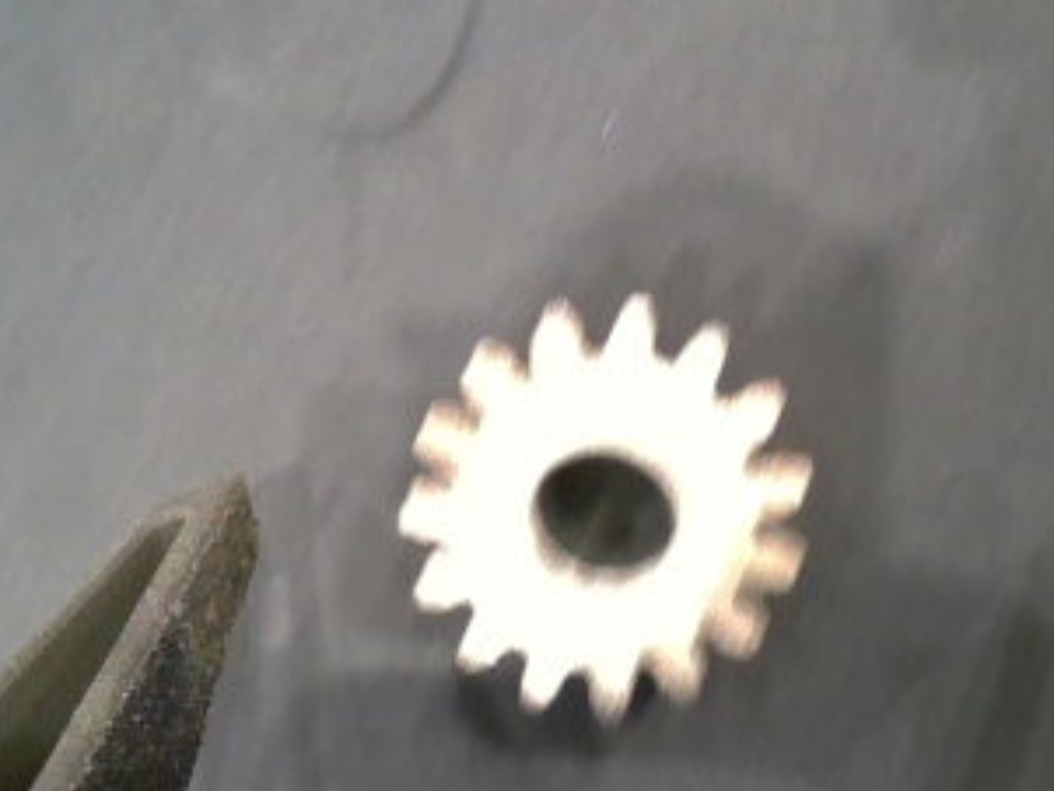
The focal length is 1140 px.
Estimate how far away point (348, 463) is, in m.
0.144
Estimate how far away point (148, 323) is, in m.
0.143
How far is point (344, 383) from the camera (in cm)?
14.2
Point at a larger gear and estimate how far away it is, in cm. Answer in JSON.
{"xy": [614, 414], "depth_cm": 11.6}
